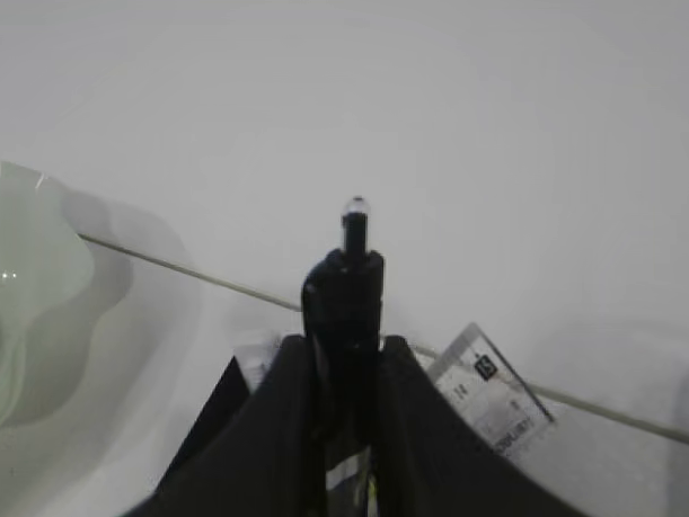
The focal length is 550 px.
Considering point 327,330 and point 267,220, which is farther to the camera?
point 267,220

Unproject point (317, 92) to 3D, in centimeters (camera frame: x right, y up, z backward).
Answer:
(-2.2, 13.6, -45.0)

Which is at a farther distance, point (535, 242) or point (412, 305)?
point (535, 242)

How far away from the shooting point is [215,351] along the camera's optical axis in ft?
0.969

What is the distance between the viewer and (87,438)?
26.8 centimetres

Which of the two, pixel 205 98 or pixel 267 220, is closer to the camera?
pixel 267 220

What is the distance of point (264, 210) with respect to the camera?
364 mm

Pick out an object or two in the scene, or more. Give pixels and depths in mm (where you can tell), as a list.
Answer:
- clear ruler (491, 397)
- black pen (344, 283): 103 mm

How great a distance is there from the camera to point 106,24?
21.36 inches

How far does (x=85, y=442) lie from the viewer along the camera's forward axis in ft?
0.877

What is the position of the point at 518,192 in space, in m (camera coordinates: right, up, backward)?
(0.114, 0.044, -0.363)

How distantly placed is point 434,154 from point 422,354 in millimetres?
163

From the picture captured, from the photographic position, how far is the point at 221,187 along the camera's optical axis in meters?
0.381

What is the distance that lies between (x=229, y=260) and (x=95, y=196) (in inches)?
4.66

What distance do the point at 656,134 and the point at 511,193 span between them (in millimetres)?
127

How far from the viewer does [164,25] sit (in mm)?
536

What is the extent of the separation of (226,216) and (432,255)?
0.447 feet

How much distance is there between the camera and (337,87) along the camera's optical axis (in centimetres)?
45.5
